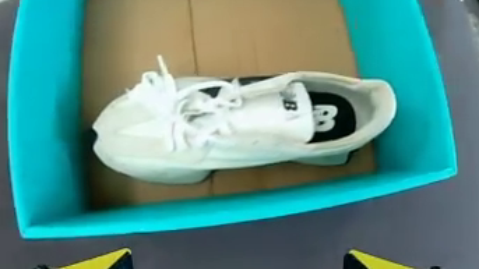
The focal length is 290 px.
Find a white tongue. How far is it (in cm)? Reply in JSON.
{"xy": [281, 113], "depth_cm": 23.5}
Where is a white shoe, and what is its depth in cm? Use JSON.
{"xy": [175, 130], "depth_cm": 23.9}
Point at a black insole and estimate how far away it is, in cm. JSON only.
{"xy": [334, 112], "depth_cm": 28.3}
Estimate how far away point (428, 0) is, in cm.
40.0
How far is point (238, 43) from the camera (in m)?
0.340
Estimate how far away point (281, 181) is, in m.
0.335
